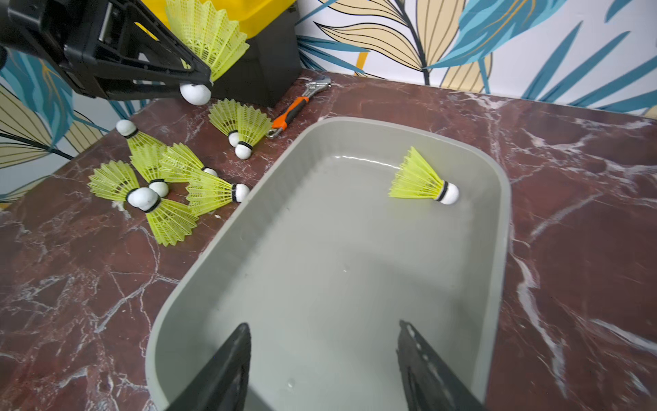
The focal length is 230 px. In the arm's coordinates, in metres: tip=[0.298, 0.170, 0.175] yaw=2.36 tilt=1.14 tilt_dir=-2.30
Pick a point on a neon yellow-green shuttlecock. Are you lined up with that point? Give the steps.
Neon yellow-green shuttlecock: at (202, 26)
Where the gripper would land if lowered vertically: (344, 371)
Gap right in the image ≈ -0.107 m
Gap up in the image ≈ 0.227 m
Image right, in the arm's axes = (cos(yaw), sin(yaw)) = (cos(2.36), sin(2.36)) = (-0.710, 0.704)
Image up, in the arm's axes = (-sin(yaw), cos(yaw)) = (-0.704, -0.710)
Move = gap right × image right + gap up × image up = -0.107 × (-0.710, 0.704) + 0.227 × (-0.704, -0.710) = (-0.084, -0.236) m
Goal = tip + move = (0.298, 0.170) + (-0.084, -0.236) = (0.214, -0.066) m
Distance to move = √((-0.084)² + (-0.236)²) = 0.251 m
Lined up (within 0.02 m)? 0.251 ≥ 0.02, so no
